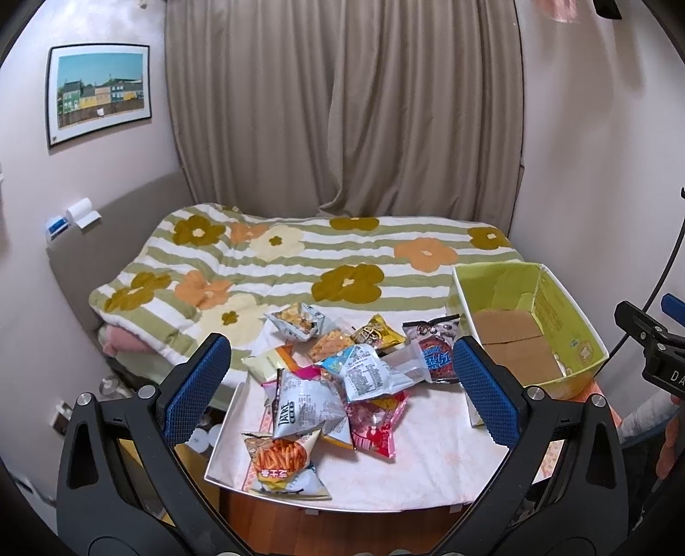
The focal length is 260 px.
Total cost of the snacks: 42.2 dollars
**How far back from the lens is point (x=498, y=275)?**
53.8 cm.

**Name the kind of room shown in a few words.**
A bedroom

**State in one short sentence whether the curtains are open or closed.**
The curtains are closed.

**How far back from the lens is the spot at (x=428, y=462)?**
28.1 cm.

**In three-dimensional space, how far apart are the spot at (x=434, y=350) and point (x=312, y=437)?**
25.2 cm.

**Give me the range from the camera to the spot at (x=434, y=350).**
42.1 cm.

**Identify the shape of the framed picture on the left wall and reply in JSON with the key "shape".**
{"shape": "rectangle"}

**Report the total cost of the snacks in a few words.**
42.2 dollars

